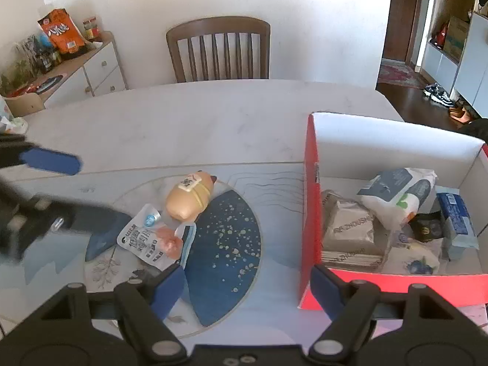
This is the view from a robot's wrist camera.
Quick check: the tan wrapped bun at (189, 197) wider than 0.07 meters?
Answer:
nope
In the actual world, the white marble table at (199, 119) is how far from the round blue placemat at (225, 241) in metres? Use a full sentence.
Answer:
A string stretched from the white marble table at (199, 119) to the round blue placemat at (225, 241) would measure 0.270 meters.
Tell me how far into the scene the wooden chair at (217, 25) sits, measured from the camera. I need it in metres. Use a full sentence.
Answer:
The camera sees the wooden chair at (217, 25) at a depth of 0.957 meters.
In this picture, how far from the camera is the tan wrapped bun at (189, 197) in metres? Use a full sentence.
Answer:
Looking through the camera, the tan wrapped bun at (189, 197) is about 0.325 meters away.
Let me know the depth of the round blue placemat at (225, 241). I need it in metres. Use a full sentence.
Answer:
From the lens, the round blue placemat at (225, 241) is about 0.331 meters away.
